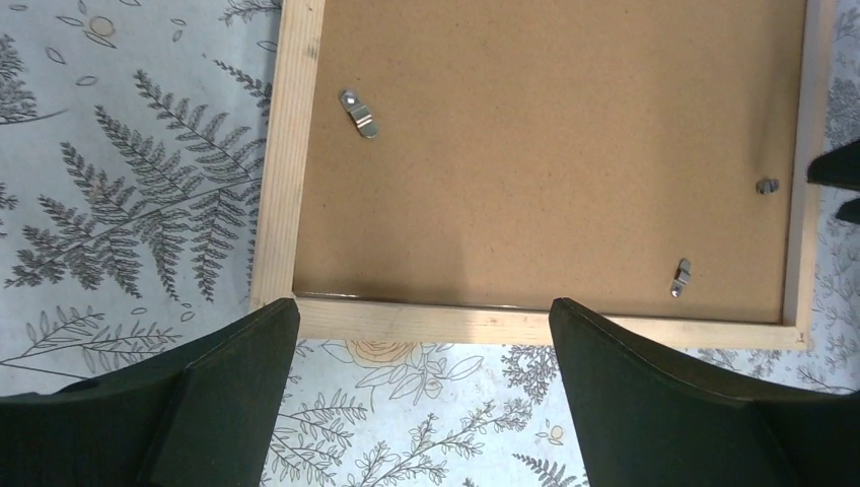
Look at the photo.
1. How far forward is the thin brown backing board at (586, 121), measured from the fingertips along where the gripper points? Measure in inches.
Approximately 4.6 inches
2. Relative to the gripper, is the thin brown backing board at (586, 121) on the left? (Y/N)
N
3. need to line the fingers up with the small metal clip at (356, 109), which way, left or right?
Left
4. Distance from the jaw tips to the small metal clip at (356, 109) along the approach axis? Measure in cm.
Approximately 8.2 centimeters
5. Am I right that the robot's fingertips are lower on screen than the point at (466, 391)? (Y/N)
N
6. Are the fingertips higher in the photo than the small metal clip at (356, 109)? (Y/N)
N
